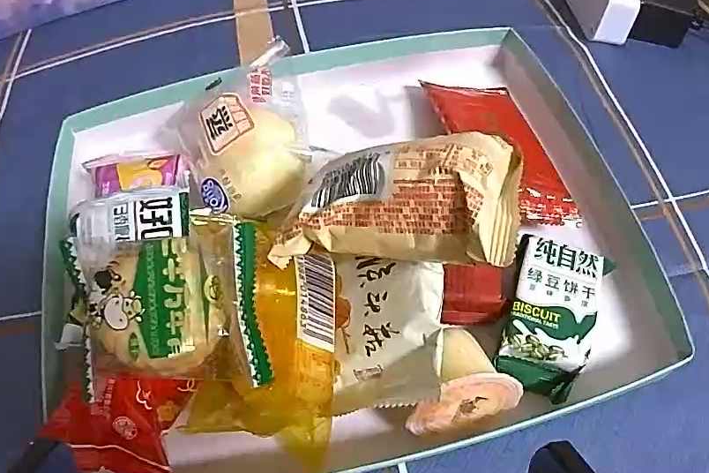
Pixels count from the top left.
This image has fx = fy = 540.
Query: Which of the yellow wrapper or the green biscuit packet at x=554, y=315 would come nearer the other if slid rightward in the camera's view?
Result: The yellow wrapper.
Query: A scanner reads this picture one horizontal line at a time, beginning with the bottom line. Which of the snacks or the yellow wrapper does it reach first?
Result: The yellow wrapper.
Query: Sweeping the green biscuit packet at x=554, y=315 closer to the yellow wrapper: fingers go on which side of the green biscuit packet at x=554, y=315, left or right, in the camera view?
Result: Right.
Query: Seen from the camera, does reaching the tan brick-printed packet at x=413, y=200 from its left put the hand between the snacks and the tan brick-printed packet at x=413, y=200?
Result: Yes.
